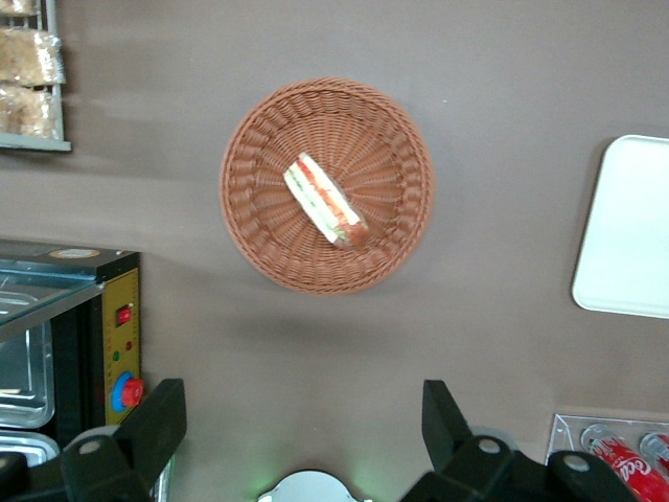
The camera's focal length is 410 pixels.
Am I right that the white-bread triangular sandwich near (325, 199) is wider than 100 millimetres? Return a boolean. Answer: false
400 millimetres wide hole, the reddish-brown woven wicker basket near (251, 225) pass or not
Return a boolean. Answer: true
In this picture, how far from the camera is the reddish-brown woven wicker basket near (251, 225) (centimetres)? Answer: It's about 60 centimetres away.
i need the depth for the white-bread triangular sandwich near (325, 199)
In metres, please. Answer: Estimated at 0.52 metres.
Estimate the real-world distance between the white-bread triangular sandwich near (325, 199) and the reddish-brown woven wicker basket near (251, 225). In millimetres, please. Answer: I'd say 138 millimetres.
